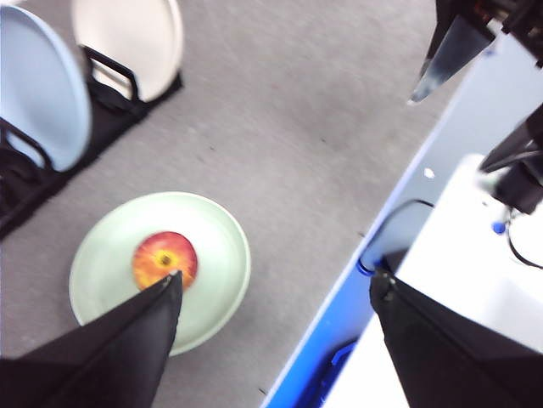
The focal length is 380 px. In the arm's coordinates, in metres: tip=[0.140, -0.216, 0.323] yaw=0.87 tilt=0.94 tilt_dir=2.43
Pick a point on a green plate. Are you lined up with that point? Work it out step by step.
Green plate: at (103, 282)
Where the gripper would land if lowered straight down: (275, 402)
Error right in the picture ≈ -0.204 m
Error up in the picture ≈ 0.127 m
Picture right, in the arm's axes = (cos(yaw), sin(yaw)) = (cos(0.87), sin(0.87)) = (0.645, 0.764)
Picture up, in the arm's axes = (-sin(yaw), cos(yaw)) = (-0.764, 0.645)
Move = error right × picture right + error up × picture up = -0.204 × (0.645, 0.764) + 0.127 × (-0.764, 0.645) = (-0.229, -0.074) m
New position = tip + move = (0.140, -0.216) + (-0.229, -0.074) = (-0.089, -0.290) m
Length of the move = √((-0.229)² + (-0.074)²) = 0.241 m
Lined up (within 0.02 m)? 0.241 ≥ 0.02, so no
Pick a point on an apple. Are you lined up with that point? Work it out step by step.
Apple: at (165, 252)
Where the gripper would land if lowered straight down: (275, 402)
Error right in the picture ≈ -0.125 m
Error up in the picture ≈ 0.146 m
Picture right, in the arm's axes = (cos(yaw), sin(yaw)) = (cos(0.87), sin(0.87)) = (0.645, 0.764)
Picture up, in the arm's axes = (-sin(yaw), cos(yaw)) = (-0.764, 0.645)
Move = error right × picture right + error up × picture up = -0.125 × (0.645, 0.764) + 0.146 × (-0.764, 0.645) = (-0.192, -0.001) m
New position = tip + move = (0.140, -0.216) + (-0.192, -0.001) = (-0.052, -0.217) m
Length of the move = √((-0.192)² + (-0.001)²) = 0.192 m
Lined up (within 0.02 m)? 0.192 ≥ 0.02, so no
